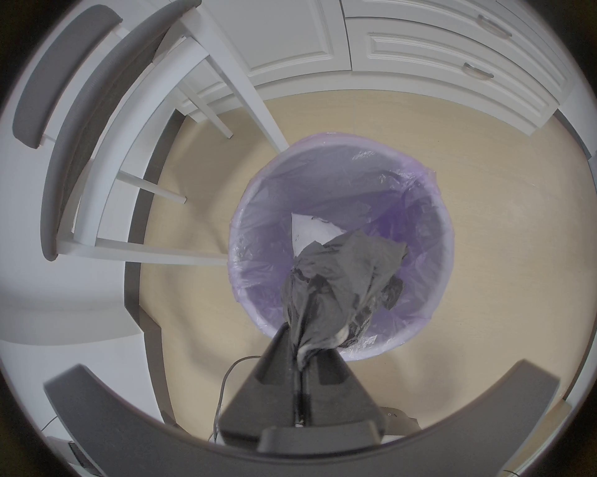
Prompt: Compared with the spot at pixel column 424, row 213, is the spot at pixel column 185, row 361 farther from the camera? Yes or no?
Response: yes

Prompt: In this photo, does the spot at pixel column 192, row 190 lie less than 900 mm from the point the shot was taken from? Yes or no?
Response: yes

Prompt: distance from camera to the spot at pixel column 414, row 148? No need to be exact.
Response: About 344 mm from the camera.

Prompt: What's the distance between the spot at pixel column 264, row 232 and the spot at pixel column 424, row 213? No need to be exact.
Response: Around 178 mm, point to point.

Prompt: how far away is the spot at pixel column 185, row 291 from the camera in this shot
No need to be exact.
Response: The camera is 518 mm from the spot at pixel column 185, row 291.

